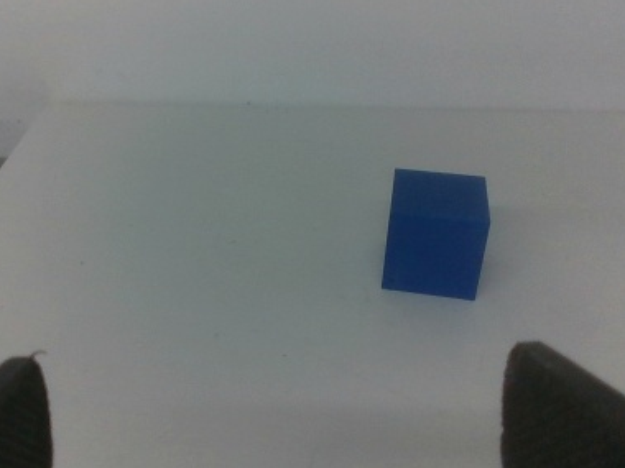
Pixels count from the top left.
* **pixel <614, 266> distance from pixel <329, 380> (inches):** 7.5
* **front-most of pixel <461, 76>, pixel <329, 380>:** pixel <329, 380>
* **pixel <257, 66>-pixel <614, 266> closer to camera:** pixel <614, 266>
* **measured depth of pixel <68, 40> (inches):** 23.2
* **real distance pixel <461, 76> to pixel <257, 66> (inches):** 6.5
